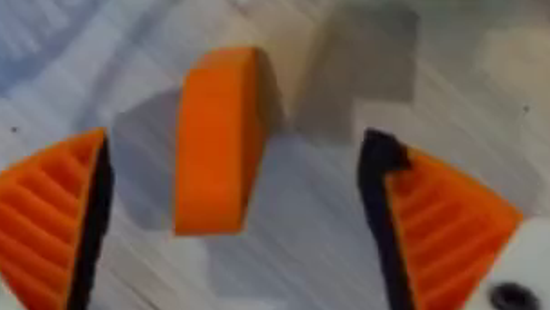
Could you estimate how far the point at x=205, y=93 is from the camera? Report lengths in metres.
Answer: 0.213 metres
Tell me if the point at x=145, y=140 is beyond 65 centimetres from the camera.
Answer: no
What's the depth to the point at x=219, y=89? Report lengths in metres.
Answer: 0.213 metres
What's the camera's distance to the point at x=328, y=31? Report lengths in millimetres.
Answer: 255 millimetres
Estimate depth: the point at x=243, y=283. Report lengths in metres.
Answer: 0.289 metres
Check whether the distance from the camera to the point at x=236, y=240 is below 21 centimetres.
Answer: no
